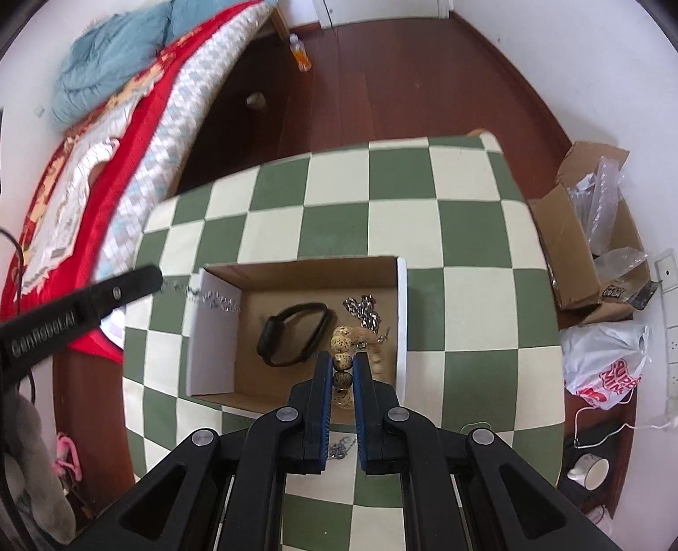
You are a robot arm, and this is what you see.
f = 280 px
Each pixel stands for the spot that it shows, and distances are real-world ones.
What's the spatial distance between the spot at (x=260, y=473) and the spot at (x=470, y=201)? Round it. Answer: 29 centimetres
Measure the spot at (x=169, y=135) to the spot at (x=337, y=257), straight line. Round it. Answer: 56 centimetres
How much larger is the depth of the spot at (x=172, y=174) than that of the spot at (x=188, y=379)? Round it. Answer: 27 centimetres
